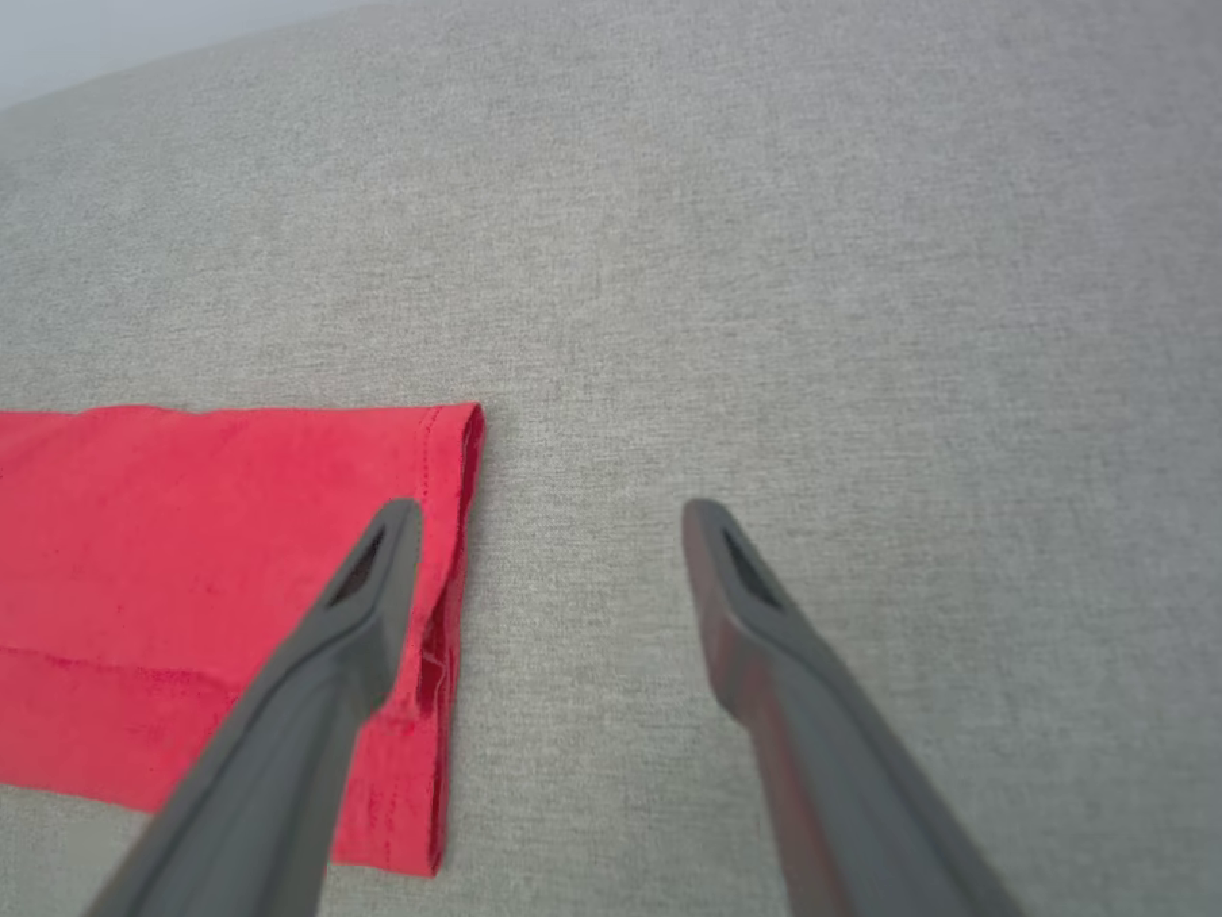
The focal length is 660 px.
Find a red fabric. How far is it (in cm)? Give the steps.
Location: (60, 570)
Edges: (58, 790), (94, 410)
Size in the image = sqrt((94 - 58)^2 + (790 - 410)^2) = 382 px
Physical size: about 14.5 cm
Distance from the camera = focal length * physical size / size in the image = 660 * 14.5 / 382 = 25.1 cm
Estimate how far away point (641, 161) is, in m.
0.263
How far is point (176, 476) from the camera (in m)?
0.250
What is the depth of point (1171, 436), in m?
0.185
